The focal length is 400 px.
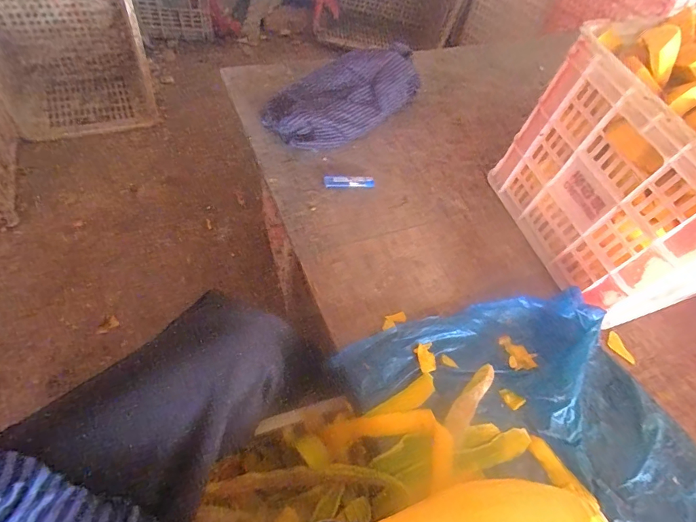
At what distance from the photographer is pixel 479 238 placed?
27.40 inches

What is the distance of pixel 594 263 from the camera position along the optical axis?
610mm

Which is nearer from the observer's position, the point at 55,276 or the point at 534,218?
the point at 534,218

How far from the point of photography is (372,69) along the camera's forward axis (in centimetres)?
75.7

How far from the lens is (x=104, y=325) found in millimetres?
870

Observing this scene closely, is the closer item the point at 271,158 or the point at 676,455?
the point at 676,455

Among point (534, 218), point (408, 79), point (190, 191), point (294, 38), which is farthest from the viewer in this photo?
point (294, 38)

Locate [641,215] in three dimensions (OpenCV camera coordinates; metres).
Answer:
(0.386, -0.059, 0.525)

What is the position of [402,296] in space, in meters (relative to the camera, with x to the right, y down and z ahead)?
(0.083, 0.054, 0.606)

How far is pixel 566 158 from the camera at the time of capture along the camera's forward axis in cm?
61.4

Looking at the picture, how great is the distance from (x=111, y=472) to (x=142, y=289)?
65.3 centimetres

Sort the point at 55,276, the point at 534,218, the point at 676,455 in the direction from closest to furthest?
the point at 676,455 → the point at 534,218 → the point at 55,276

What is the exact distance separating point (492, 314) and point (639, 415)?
8.97 inches

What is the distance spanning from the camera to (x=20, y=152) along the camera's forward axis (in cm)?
103.0

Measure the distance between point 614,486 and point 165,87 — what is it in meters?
1.53

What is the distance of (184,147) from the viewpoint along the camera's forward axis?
1.19 meters

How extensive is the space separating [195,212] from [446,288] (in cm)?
73.5

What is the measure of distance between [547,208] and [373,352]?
1.288 feet

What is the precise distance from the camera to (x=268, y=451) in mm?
608

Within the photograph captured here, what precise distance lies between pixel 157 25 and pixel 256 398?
1.51 metres

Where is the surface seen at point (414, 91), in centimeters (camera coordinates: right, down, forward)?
(13.5, -34.2, 80.6)

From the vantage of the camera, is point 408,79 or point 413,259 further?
point 408,79

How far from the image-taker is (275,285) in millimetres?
954
